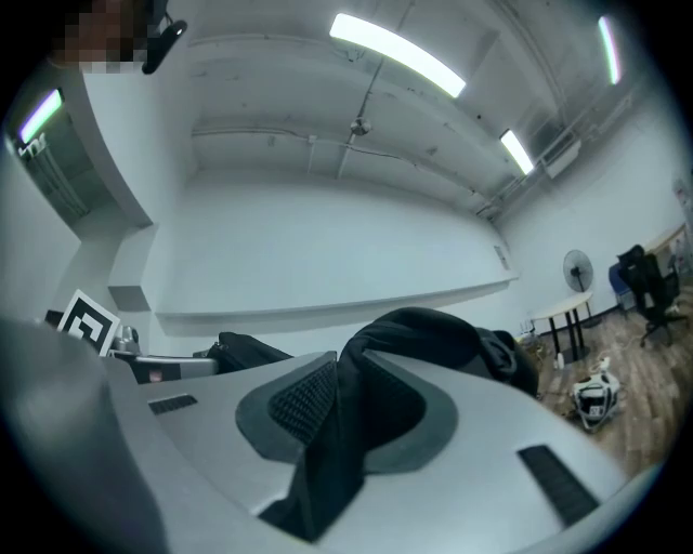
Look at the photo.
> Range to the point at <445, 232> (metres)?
Approximately 2.10 m
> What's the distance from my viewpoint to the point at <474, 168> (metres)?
Approximately 2.06 m
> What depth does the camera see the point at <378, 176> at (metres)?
Approximately 1.99 m
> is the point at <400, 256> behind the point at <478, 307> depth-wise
No
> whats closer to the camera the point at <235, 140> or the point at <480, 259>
The point at <235, 140>
